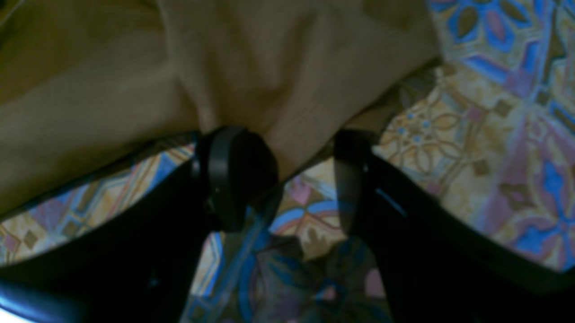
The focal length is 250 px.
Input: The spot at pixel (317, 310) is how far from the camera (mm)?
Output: 113 millimetres
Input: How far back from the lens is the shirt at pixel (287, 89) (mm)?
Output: 110 millimetres
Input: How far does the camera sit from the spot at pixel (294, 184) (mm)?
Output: 118 millimetres
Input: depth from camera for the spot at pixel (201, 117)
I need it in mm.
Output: 110 millimetres
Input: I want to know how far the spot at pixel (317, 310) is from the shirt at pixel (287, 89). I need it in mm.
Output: 102 millimetres
